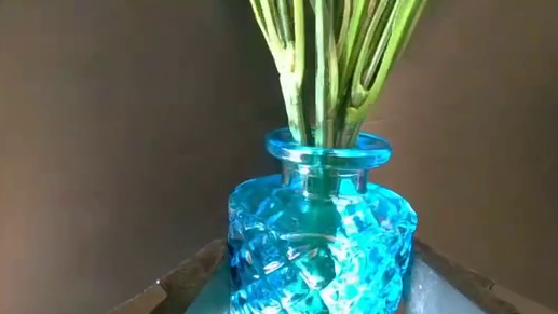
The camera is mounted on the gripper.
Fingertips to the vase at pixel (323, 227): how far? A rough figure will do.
3 centimeters
